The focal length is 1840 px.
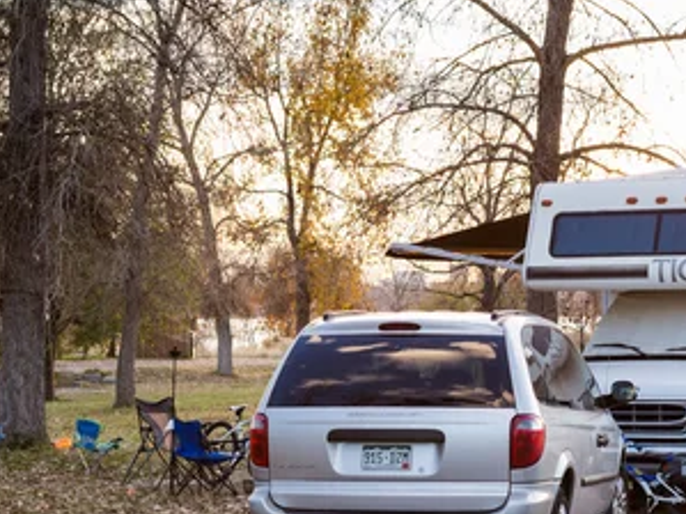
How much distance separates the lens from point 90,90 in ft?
65.6

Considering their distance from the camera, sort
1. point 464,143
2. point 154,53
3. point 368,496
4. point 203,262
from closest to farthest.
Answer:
point 368,496
point 154,53
point 464,143
point 203,262

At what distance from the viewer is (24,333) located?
836 inches

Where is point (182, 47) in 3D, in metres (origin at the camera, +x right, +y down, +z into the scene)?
(-1.66, -2.18, 19.17)

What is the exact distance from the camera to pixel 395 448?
10781 mm

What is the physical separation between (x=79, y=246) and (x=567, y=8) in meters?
6.86

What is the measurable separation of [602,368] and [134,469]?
242 inches

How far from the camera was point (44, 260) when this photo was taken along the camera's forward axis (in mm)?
19832

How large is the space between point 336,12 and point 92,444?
24.2 ft

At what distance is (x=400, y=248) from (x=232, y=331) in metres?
36.3

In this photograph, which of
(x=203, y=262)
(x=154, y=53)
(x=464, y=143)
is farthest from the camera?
(x=203, y=262)

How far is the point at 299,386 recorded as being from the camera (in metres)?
11.1

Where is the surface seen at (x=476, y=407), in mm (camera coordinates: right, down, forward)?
(780, 882, 10783)

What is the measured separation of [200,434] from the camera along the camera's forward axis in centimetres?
1703

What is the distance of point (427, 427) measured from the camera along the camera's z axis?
422 inches

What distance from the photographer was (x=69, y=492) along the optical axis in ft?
57.2

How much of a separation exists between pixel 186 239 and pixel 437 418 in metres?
10.4

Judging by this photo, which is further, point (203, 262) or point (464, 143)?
point (203, 262)

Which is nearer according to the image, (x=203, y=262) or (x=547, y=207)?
(x=547, y=207)

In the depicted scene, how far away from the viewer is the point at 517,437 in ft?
34.9

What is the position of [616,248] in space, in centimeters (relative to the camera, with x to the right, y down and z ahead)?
(242, -7, 1620)

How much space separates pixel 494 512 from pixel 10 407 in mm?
11752

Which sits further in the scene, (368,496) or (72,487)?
(72,487)
